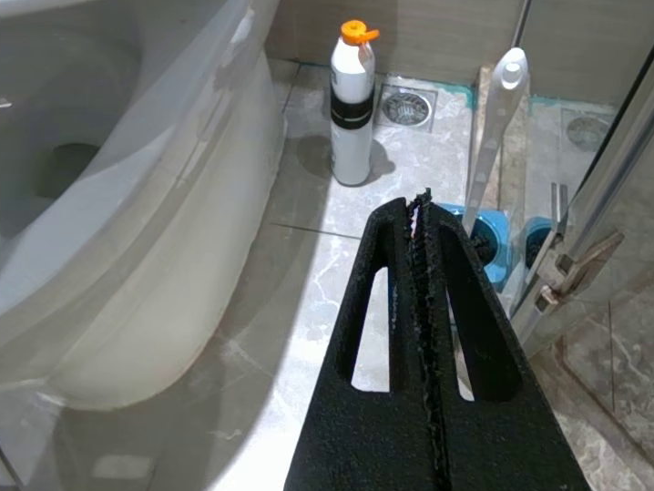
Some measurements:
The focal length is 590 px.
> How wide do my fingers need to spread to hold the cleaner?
About 6.1 cm.
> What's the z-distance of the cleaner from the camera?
It's 78.3 cm away.
